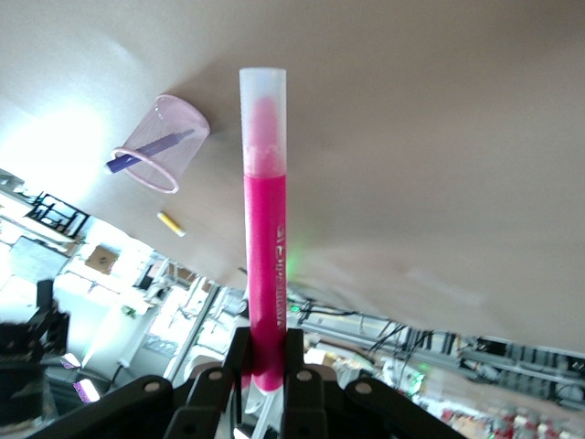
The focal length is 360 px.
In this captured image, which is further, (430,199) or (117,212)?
(117,212)

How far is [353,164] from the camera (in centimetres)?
42.8

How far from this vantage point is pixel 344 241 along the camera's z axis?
65.0 cm

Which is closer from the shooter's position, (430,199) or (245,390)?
(245,390)

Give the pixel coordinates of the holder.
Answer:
(175, 138)

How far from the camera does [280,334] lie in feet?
0.46

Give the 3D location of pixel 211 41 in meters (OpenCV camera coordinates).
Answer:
(-0.080, -0.173, 0.339)

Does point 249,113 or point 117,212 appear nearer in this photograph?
point 249,113

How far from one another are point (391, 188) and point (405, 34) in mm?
211

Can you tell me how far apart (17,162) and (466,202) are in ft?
4.28

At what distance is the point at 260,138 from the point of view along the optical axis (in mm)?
115

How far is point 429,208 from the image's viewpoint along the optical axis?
1.467 feet

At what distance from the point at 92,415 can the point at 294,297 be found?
1100 millimetres

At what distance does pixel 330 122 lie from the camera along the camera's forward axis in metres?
0.38

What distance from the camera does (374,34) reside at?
26.8 centimetres

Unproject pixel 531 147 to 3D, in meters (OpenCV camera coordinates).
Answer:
(0.206, -0.064, 0.304)

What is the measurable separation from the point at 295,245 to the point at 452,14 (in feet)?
1.92

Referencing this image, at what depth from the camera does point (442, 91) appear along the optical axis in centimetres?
29.0
